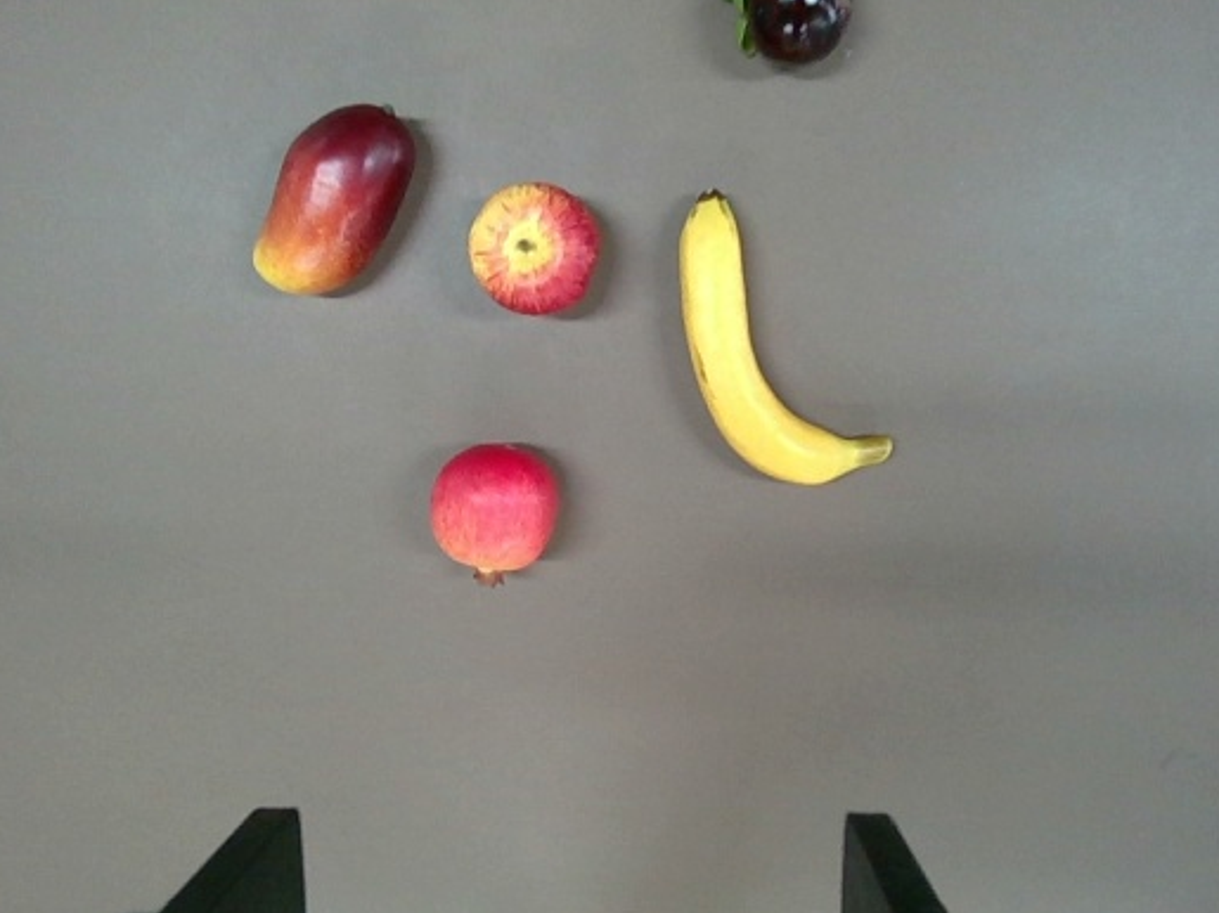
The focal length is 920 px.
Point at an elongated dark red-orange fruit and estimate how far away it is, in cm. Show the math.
Location: (332, 199)
Endpoints: (297, 295), (373, 106)
Size in pixels = √((373 - 297)² + (295 - 106)²) = 204 px
Physical size ≈ 11.5 cm
Depth = focal length × physical size / size in pixels = 920 × 11.5 / 204 = 51.9 cm
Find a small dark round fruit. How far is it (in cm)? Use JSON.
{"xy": [798, 1], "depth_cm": 47.6}
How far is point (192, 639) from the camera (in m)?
0.638
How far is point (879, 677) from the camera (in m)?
0.617
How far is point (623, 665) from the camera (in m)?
0.625
